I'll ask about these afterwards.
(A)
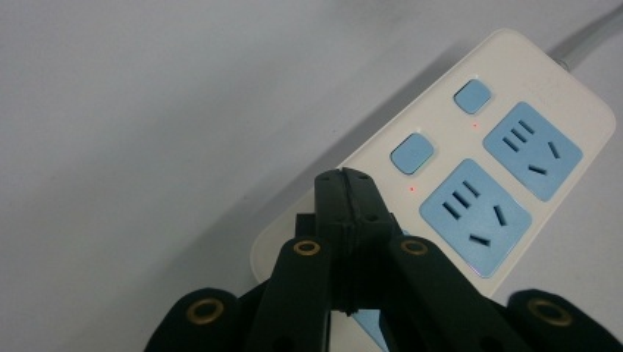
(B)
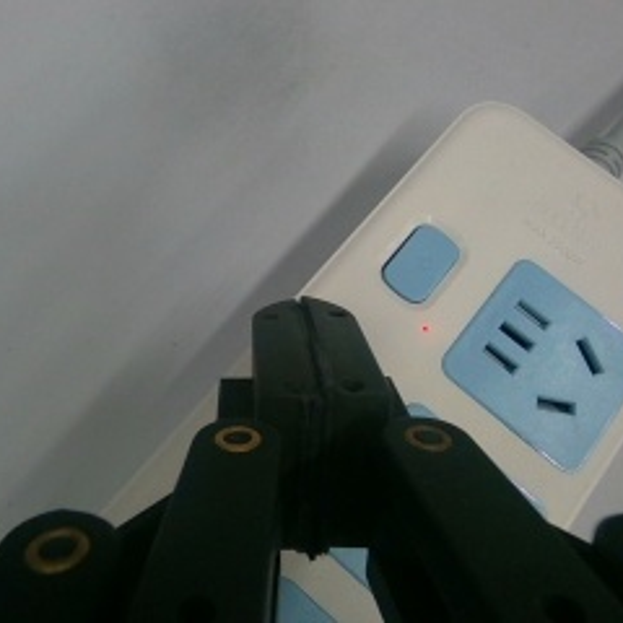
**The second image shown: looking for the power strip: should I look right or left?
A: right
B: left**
A

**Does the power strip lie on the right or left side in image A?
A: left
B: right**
B

